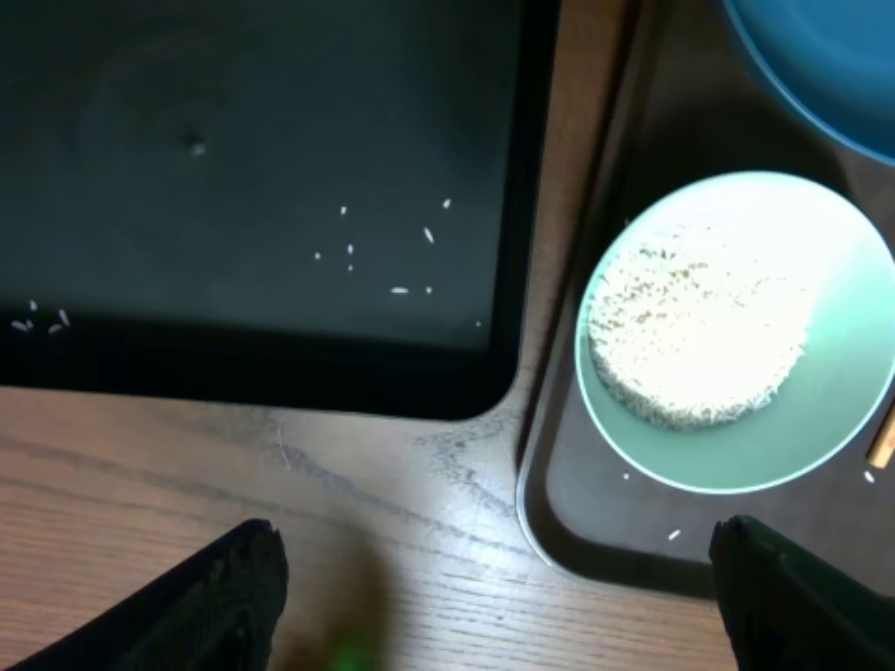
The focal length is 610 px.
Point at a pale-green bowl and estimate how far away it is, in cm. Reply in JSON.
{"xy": [735, 457], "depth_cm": 24.7}
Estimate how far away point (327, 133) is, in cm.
23.8
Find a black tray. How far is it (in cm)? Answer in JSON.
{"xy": [142, 140], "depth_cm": 23.7}
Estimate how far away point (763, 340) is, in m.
0.254
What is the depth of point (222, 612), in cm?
8.3
